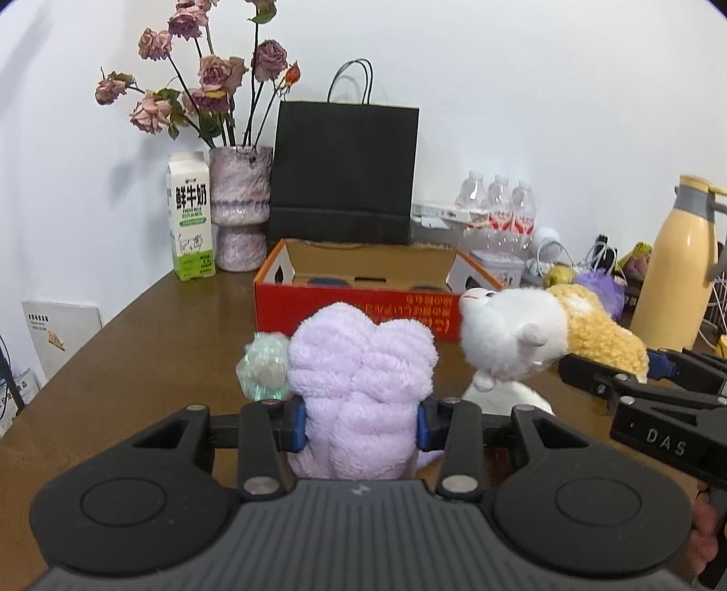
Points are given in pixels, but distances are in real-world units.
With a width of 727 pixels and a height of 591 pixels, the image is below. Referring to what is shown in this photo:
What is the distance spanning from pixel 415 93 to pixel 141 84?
25.24 inches

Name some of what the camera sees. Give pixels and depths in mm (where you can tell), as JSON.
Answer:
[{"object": "fluffy lilac plush", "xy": [361, 377], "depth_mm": 115}, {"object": "yellow thermos", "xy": [676, 264]}, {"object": "milk carton", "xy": [191, 217], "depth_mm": 540}, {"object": "open red cardboard box", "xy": [358, 291], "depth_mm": 393}, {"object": "shiny clear ball", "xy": [266, 370]}, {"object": "black paper bag", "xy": [345, 172], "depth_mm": 570}]

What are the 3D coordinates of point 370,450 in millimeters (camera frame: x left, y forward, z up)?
(-3, 103, -48)

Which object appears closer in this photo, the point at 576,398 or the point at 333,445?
the point at 333,445

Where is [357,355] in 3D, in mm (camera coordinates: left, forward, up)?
(1, 121, -19)

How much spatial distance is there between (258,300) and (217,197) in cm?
28.9

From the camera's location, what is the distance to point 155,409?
0.270 m

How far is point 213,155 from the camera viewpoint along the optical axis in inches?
21.12

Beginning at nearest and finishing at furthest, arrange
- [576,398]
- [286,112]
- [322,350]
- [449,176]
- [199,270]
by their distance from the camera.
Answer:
1. [322,350]
2. [576,398]
3. [286,112]
4. [199,270]
5. [449,176]

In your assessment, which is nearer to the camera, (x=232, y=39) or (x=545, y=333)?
(x=545, y=333)

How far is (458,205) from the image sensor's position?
675 mm

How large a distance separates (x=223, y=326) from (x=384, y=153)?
1.283 feet

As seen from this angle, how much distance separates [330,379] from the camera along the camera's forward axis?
0.379 ft

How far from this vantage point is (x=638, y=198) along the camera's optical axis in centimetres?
69.5

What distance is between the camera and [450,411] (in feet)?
0.343

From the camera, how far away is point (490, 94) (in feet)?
1.991

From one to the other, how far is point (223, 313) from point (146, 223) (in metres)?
0.440

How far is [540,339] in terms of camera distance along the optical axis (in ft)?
0.520
